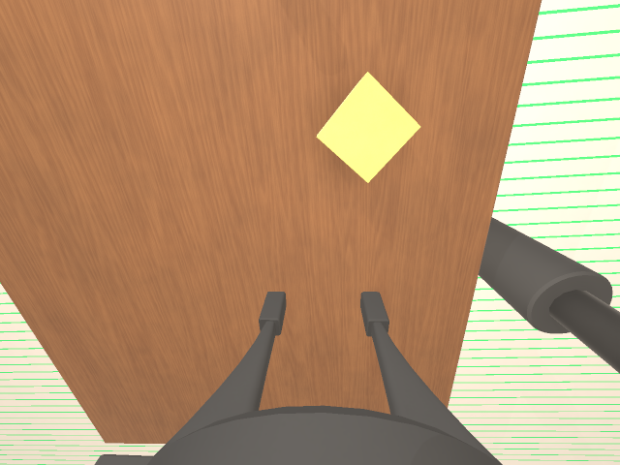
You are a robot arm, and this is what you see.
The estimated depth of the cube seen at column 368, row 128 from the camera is 18.9 cm.
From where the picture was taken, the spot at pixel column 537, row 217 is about 88.9 cm away.
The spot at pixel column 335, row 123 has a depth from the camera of 18.9 cm.
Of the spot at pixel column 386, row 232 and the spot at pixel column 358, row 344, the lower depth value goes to the spot at pixel column 386, row 232.
